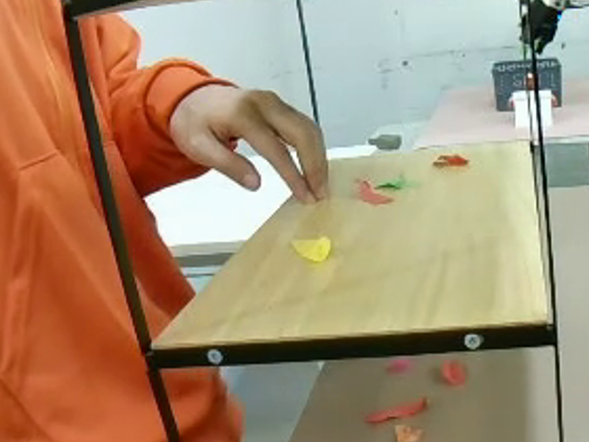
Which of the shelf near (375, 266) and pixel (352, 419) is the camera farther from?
Pixel (352, 419).

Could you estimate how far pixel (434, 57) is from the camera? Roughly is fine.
356 cm.

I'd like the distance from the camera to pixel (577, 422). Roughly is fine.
51 cm.

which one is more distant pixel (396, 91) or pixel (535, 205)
Pixel (396, 91).

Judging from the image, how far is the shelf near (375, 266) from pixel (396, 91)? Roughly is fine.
331 cm.

